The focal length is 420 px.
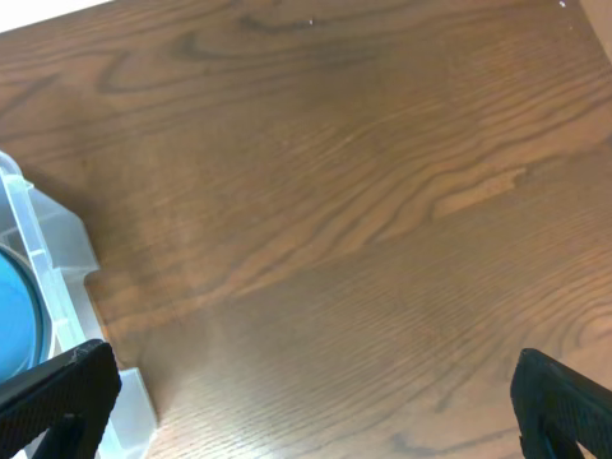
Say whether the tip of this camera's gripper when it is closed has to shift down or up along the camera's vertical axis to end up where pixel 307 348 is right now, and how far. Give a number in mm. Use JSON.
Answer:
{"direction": "down", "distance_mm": 84}

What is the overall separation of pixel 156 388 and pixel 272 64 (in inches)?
14.06

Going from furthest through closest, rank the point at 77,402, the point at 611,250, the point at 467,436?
the point at 611,250
the point at 467,436
the point at 77,402

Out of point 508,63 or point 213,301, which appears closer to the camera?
point 213,301

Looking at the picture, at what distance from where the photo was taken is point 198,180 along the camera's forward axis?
432 millimetres

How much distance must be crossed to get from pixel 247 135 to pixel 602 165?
39.4 centimetres

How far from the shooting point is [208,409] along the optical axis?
397 mm

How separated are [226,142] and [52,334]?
0.784ft

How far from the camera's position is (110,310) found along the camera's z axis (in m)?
0.41

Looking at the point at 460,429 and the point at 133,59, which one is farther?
the point at 133,59

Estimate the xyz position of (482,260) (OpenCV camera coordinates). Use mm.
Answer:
(185, 33, 432)

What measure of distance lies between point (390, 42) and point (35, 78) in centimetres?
39.1

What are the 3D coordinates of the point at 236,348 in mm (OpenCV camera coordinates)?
(-68, 117, 407)

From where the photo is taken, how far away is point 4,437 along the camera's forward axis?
6.7 cm

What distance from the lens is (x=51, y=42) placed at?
17.62 inches

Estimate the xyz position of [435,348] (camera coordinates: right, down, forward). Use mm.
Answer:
(131, 120, 417)

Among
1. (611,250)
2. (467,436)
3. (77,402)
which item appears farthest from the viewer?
(611,250)

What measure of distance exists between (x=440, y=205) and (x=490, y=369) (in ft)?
0.57

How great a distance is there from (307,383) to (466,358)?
16.2 cm

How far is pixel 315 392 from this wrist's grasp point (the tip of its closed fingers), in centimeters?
33.4

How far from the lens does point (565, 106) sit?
1.523 feet

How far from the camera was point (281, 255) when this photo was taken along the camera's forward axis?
1.389 ft

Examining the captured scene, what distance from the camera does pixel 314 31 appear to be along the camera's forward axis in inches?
18.33

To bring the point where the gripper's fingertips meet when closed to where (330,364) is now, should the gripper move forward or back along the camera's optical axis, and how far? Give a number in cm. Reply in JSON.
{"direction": "forward", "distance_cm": 31.4}

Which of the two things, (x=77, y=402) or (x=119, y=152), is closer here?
(x=77, y=402)

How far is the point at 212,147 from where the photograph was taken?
1.436 feet

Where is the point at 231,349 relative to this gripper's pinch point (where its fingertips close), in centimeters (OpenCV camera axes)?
(-7.4, 8.4, 31.2)
